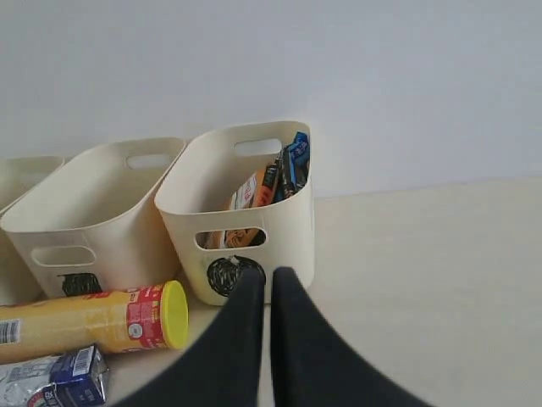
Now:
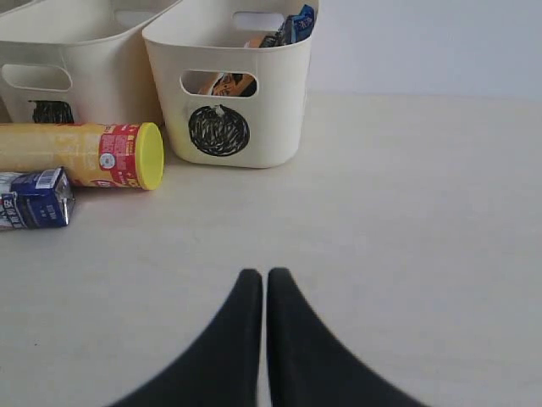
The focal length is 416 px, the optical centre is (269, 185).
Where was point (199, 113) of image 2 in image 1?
[215, 264]
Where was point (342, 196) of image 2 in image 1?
[365, 326]
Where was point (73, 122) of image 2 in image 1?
[100, 291]
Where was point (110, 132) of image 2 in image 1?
[135, 301]
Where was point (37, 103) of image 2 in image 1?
[65, 276]
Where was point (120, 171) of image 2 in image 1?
[149, 338]
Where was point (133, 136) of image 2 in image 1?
[157, 302]
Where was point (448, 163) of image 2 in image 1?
[463, 268]
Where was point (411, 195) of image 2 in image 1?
[433, 315]
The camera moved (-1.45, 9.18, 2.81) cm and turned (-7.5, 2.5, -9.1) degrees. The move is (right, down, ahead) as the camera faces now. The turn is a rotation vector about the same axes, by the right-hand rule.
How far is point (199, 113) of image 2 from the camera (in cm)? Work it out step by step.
Match in image 1: (215, 264)
Lens distortion: small
Corrected for the turn = (215, 264) rotated by (7.5, -2.5, 9.1) degrees = (190, 198)
Disparity in y = 198 − 113 = 85 px
Pixels from centre = 198 − 185 = 13 px
Depth = (focal length × move down − pixels from centre × move ahead) ÷ disparity = (416 × 9.18 − 13 × 2.81) ÷ 85 = (3818.88 − 36.53) ÷ 85 = 3782.35 ÷ 85 = 44.5 cm
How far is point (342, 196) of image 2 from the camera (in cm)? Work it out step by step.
Match in image 1: (365, 326)
Lens distortion: small
Corrected for the turn = (365, 326) rotated by (7.5, -2.5, 9.1) degrees = (325, 278)
Disparity in y = 278 − 196 = 82 px
Pixels from centre = 278 − 185 = 93 px
Depth = (focal length × move down − pixels from centre × move ahead) ÷ disparity = (416 × 9.18 − 93 × 2.81) ÷ 82 = (3818.88 − 261.33) ÷ 82 = 3557.55 ÷ 82 = 43.4 cm
